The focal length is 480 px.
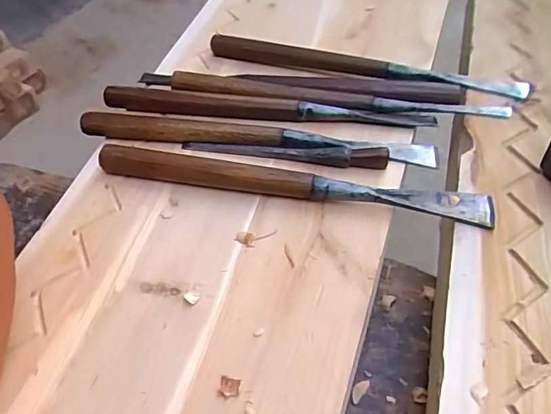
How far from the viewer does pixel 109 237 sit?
297 millimetres

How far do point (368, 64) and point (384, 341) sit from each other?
0.722 ft

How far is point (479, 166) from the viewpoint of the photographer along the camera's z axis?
0.313 meters

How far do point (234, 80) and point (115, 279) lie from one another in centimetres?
18.8

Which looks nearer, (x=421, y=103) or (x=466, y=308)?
(x=466, y=308)

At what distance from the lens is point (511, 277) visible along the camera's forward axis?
25.6cm

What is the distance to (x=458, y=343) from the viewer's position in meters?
0.232

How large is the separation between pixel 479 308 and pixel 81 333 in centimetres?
20.5

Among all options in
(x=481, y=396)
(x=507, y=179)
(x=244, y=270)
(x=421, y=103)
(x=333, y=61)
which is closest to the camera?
(x=481, y=396)

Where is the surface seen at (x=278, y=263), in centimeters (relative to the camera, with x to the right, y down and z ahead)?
(0.2, 3.2, 27.8)

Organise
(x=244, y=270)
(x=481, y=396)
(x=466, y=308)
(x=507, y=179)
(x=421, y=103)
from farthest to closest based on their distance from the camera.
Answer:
(x=421, y=103), (x=507, y=179), (x=244, y=270), (x=466, y=308), (x=481, y=396)

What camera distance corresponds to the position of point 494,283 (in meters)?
0.256

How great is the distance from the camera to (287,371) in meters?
0.233

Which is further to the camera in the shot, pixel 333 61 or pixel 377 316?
pixel 333 61

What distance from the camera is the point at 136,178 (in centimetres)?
33.1

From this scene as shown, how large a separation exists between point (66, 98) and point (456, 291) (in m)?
1.510

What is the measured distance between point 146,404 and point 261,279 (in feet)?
0.282

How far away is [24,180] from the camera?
0.429 meters

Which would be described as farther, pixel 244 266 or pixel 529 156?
pixel 529 156

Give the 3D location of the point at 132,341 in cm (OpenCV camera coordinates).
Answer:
(-7.3, 6.9, 24.8)

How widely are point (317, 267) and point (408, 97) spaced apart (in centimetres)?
16.3

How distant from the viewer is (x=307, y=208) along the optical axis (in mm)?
308

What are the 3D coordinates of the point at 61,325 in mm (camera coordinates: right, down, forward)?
(-113, 63, 256)
